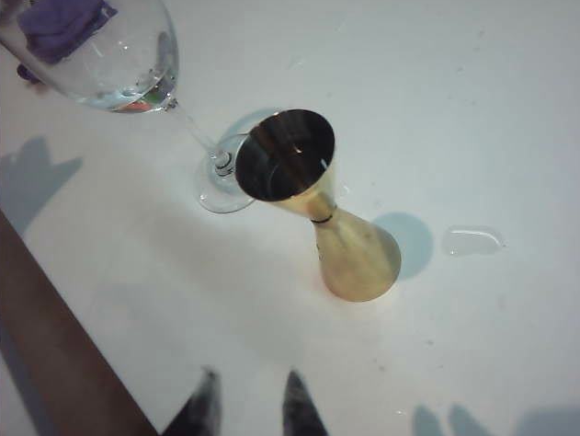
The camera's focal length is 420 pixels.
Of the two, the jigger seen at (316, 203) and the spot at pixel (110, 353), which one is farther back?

The spot at pixel (110, 353)

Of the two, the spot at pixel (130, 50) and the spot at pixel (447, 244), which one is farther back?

The spot at pixel (447, 244)

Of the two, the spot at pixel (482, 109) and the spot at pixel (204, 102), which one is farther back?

The spot at pixel (204, 102)

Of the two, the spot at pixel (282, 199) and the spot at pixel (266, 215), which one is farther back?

The spot at pixel (266, 215)

